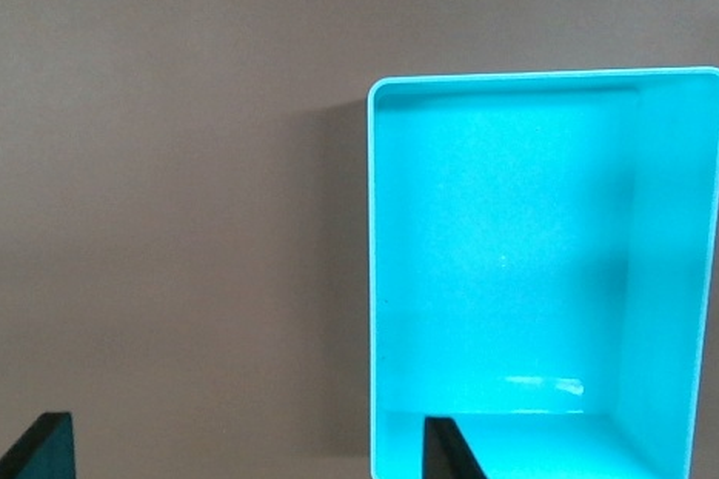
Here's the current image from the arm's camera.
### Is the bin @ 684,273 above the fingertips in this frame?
Yes

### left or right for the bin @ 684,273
Right

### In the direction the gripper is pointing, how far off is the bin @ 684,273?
27.1 cm

